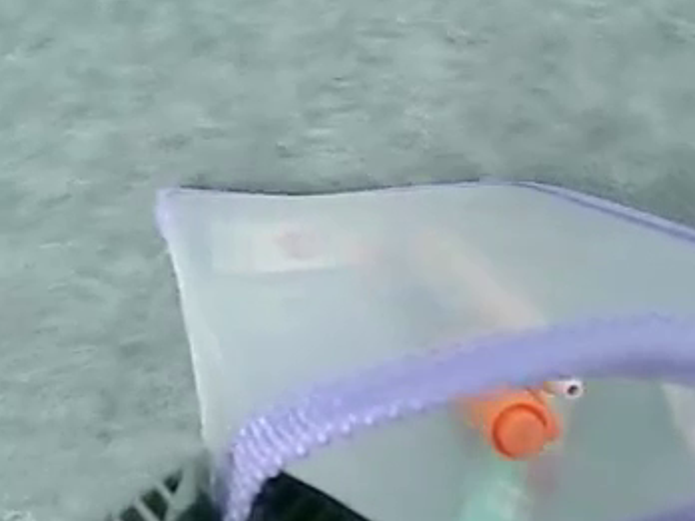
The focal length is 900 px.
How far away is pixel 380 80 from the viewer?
33.5 centimetres

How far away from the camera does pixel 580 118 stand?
338 mm

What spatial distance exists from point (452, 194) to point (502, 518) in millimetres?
113

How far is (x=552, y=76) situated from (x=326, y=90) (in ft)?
0.271

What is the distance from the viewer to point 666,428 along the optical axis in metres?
0.309

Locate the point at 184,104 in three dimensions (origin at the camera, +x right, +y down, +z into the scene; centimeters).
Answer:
(-5.9, -5.6, 32.6)

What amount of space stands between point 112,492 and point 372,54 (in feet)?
0.593

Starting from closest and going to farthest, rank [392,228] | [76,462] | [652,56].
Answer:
[76,462] < [392,228] < [652,56]

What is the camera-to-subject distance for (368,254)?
316mm

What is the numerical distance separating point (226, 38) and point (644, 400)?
0.195 meters

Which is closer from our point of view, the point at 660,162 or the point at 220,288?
the point at 220,288

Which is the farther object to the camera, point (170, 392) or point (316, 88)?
point (316, 88)

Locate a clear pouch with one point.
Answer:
[448,324]

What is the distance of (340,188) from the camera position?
323 millimetres

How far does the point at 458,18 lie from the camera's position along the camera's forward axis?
0.345 metres

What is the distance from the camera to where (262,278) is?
1.017 ft

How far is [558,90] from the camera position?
13.42 inches

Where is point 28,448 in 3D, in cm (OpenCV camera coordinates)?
(-10.5, 6.2, 28.8)
